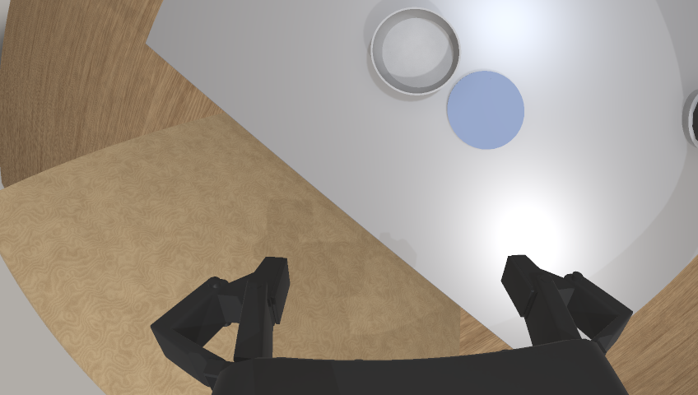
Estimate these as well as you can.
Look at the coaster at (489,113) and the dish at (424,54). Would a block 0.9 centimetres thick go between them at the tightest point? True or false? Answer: True.
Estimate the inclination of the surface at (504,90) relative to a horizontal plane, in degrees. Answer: Approximately 0°.
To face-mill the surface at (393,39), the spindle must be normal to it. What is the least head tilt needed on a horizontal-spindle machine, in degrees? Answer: Approximately 90°.
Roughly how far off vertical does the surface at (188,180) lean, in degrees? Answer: Approximately 0°.
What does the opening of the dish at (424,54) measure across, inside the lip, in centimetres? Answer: Approximately 10.2 centimetres.
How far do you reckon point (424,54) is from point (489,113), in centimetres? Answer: Approximately 11.0 centimetres.
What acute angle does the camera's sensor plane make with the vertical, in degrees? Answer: Approximately 63°.
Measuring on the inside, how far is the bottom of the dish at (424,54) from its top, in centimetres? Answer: Approximately 2.9 centimetres.
